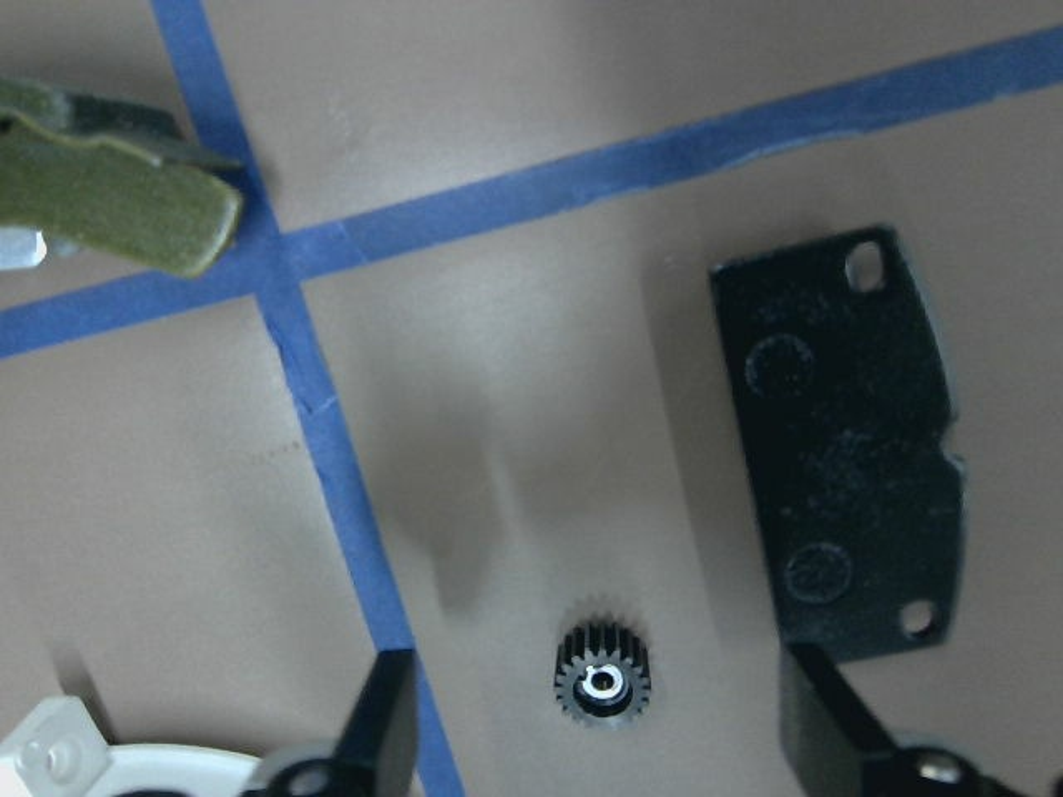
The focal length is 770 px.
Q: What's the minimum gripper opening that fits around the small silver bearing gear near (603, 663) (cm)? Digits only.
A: 2.3
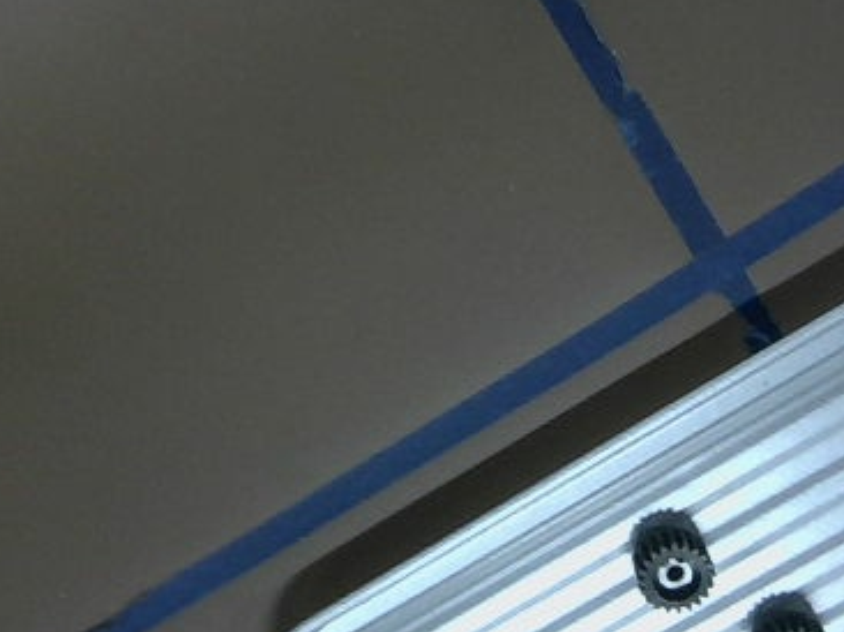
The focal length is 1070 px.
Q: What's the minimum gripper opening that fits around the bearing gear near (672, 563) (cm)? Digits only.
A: 2.0
